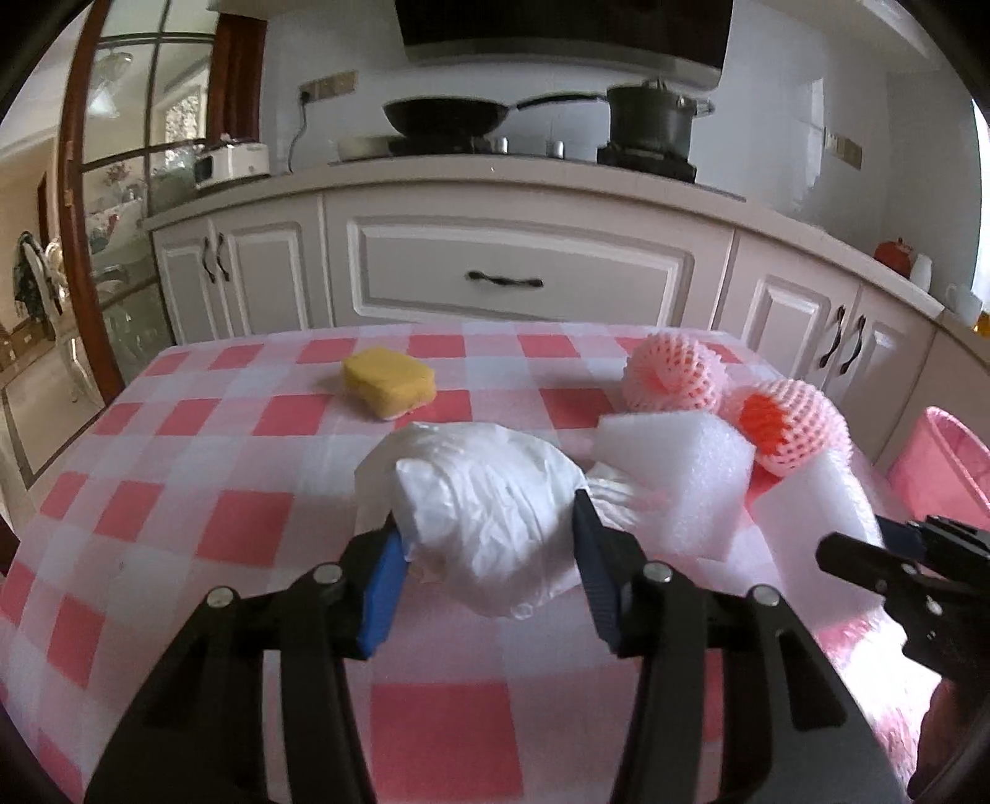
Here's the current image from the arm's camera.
Operator: By the rule that equal-sized things look smaller with distance, which of two equal-sized objects at these positions would seem smallest, the yellow sponge or the white tissue wad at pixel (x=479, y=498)?
Robot: The yellow sponge
Operator: If depth is the z coordinate along the optical axis, pointing away from the lens, is the depth of the yellow sponge lower than that of the white tissue wad?
Robot: No
